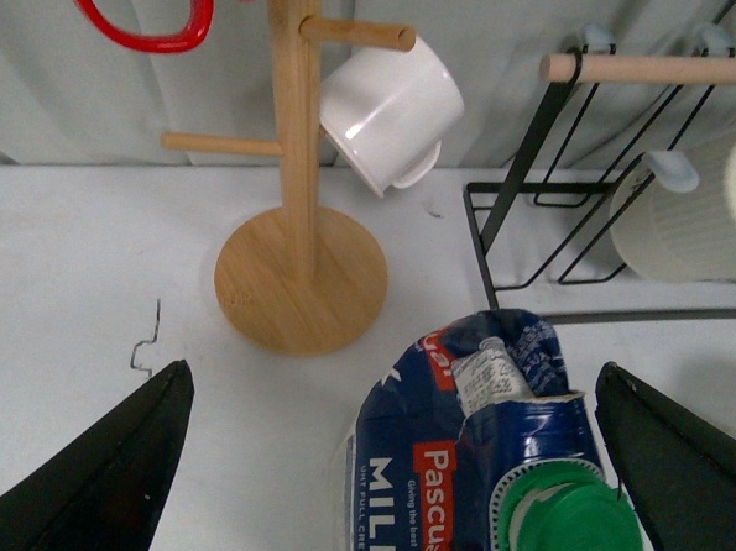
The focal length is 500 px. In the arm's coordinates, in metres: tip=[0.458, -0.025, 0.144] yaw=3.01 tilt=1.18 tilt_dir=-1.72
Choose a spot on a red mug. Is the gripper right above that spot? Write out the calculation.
Red mug: pixel (202, 8)
Spot straight below the gripper: (340, 496)
Gap right in the picture ~ -0.057 m
Gap up in the picture ~ 0.118 m
Picture right, in the arm's axes = (cos(yaw), sin(yaw)) = (cos(3.01), sin(3.01)) = (-0.991, 0.131)
Picture up, in the arm's axes = (-sin(yaw), cos(yaw)) = (-0.131, -0.991)
Move = gap right * picture right + gap up * picture up = -0.057 * (-0.991, 0.131) + 0.118 * (-0.131, -0.991) = (0.041, -0.124) m
New position = tip + move = (0.458, -0.025) + (0.041, -0.124) = (0.499, -0.149) m
Distance to move = sqrt(0.041**2 + (-0.124)**2) = 0.131 m
Lined up (within 0.02 m)? 0.131 >= 0.02, so no
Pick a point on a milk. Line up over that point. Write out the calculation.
Milk: pixel (475, 451)
Spot straight below the gripper: (340, 496)
Gap right in the picture ~ 0.027 m
Gap up in the picture ~ -0.007 m (measured parallel to the ground, though from here the point appears above the landing spot)
Picture right, in the arm's axes = (cos(yaw), sin(yaw)) = (cos(3.01), sin(3.01)) = (-0.991, 0.131)
Picture up, in the arm's axes = (-sin(yaw), cos(yaw)) = (-0.131, -0.991)
Move = gap right * picture right + gap up * picture up = 0.027 * (-0.991, 0.131) + (-0.007) * (-0.131, -0.991) = (-0.026, 0.010) m
New position = tip + move = (0.458, -0.025) + (-0.026, 0.010) = (0.432, -0.015) m
Distance to move = sqrt((-0.026)**2 + 0.010**2) = 0.028 m
Lined up before moving (within 0.02 m)? 0.028 >= 0.02, so no
